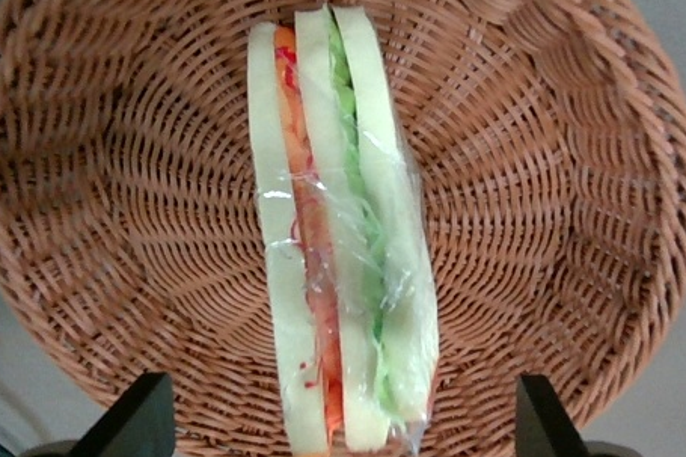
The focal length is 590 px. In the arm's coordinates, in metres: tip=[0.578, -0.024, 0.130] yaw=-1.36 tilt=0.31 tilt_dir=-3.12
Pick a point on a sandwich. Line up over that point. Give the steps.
Sandwich: at (341, 294)
Where the gripper would land: (355, 342)
Offset right in the picture ≈ -0.006 m
Offset up in the picture ≈ 0.010 m
Picture right, in the arm's axes = (cos(yaw), sin(yaw)) = (cos(-1.36), sin(-1.36)) = (0.209, -0.978)
Picture up, in the arm's axes = (-sin(yaw), cos(yaw)) = (0.978, 0.209)
Move = offset right × picture right + offset up × picture up = -0.006 × (0.209, -0.978) + 0.010 × (0.978, 0.209) = (0.009, 0.008) m
New position = tip + move = (0.578, -0.024) + (0.009, 0.008) = (0.587, -0.016) m
Distance to move = √(0.009² + 0.008²) = 0.012 m
Lined up to begin with (within 0.02 m)? 0.012 < 0.02, so yes
